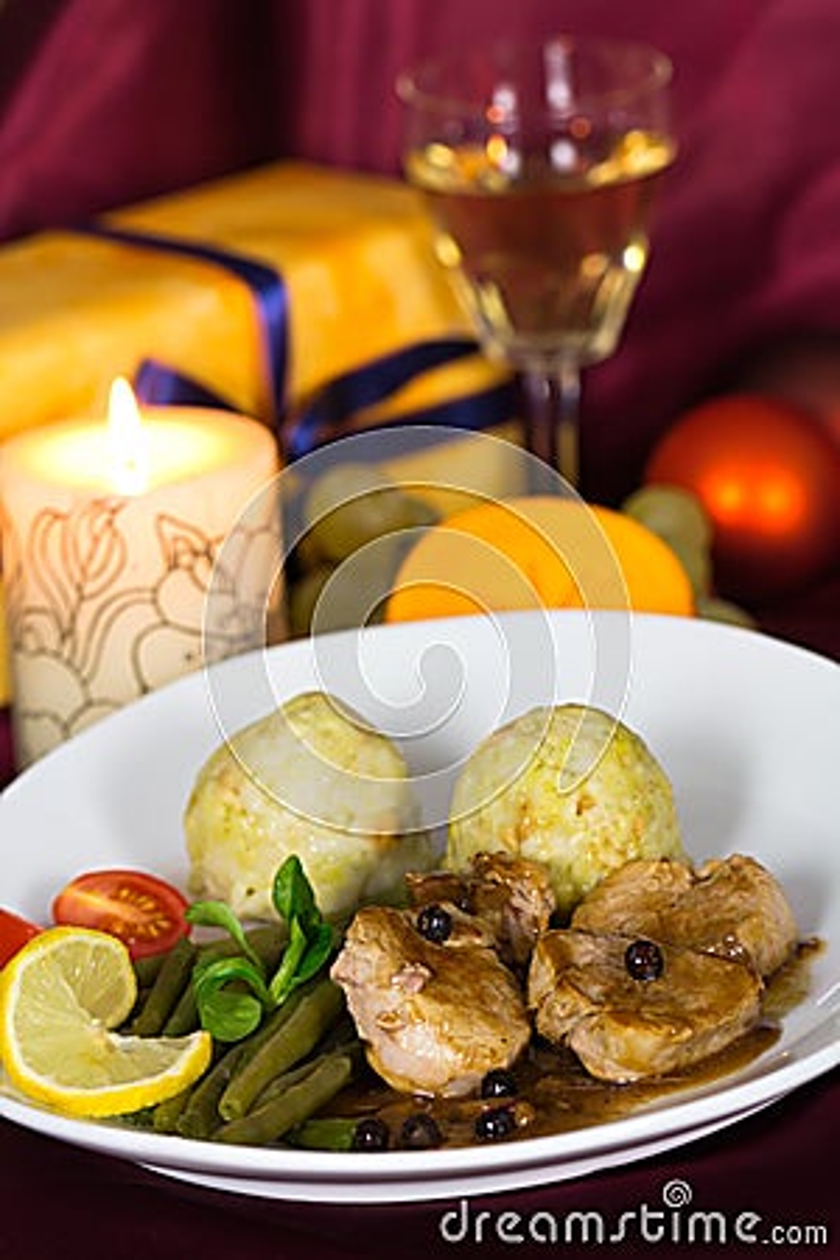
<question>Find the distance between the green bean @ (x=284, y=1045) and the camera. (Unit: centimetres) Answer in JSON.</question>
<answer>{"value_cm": 79.9}</answer>
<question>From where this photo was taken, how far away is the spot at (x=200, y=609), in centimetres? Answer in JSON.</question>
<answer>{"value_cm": 101.7}</answer>
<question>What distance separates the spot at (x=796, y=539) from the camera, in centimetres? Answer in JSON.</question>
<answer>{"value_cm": 111.6}</answer>
